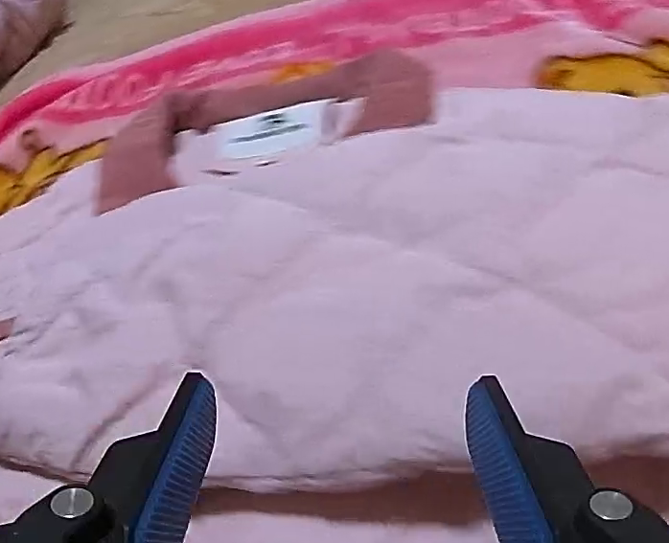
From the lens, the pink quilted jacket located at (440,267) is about 20.8 cm away.
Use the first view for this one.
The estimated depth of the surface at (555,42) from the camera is 40.0 cm.
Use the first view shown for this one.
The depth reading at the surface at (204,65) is 57.1 cm.
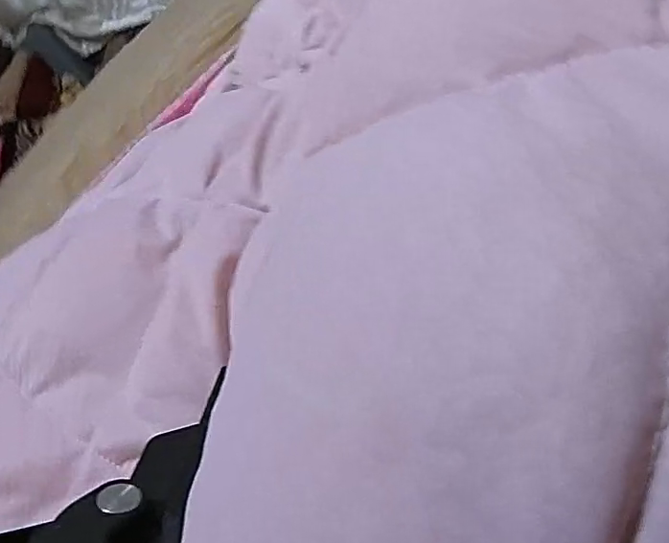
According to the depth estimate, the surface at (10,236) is 97.0 cm from the camera.
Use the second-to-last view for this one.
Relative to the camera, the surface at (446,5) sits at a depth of 49.4 cm.
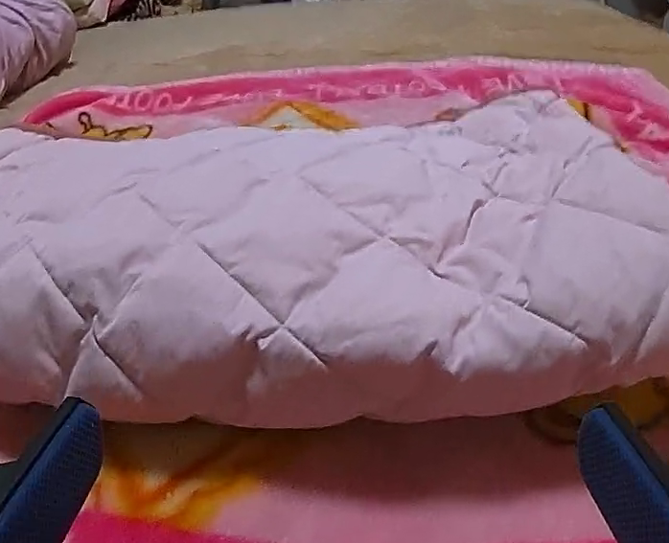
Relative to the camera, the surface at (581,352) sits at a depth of 22.7 cm.
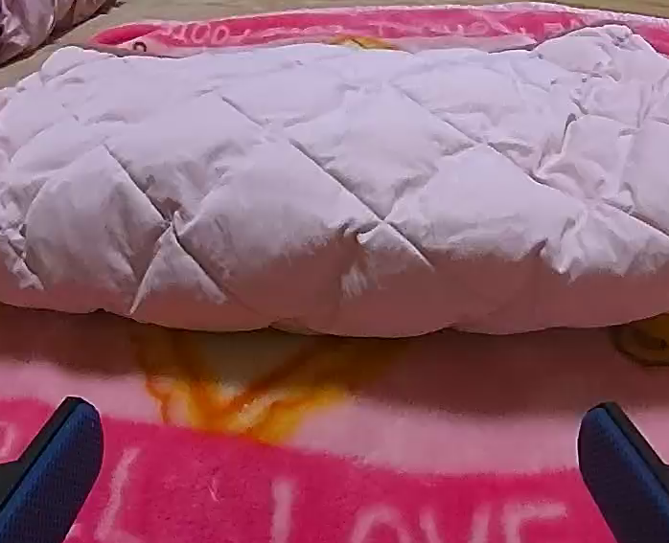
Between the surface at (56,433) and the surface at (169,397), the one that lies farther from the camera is the surface at (169,397).
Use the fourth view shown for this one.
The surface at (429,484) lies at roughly 22.4 cm from the camera.
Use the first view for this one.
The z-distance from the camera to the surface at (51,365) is 24.0 cm.
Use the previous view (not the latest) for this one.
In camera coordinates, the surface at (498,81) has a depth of 77.4 cm.
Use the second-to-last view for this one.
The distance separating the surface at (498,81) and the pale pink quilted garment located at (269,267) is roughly 62.6 cm.
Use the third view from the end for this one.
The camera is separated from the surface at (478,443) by 4.9 cm.
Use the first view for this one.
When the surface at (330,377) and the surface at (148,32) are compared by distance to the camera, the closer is the surface at (330,377).
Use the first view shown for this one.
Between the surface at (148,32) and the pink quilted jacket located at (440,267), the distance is 76.6 cm.
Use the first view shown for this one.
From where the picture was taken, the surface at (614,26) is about 39.5 cm away.
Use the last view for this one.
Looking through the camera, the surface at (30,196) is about 27.4 cm away.
